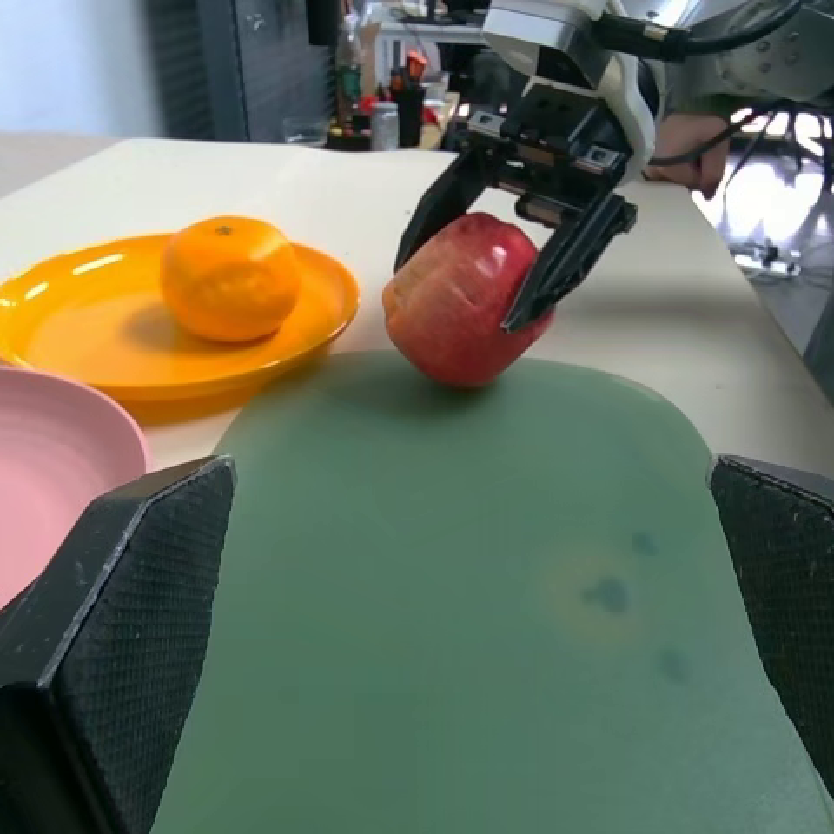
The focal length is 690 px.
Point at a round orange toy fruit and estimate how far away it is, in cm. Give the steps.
Position in the image: (230, 268)
Edges: (162, 279), (299, 279)
Apparent size = 299 − 162 = 137 px
Real size ≈ 7.0 cm
Depth = focal length × real size ÷ apparent size = 690 × 7.0 ÷ 137 = 35.3 cm
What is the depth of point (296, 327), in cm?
38.0
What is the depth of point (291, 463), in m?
0.29
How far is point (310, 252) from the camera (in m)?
0.43
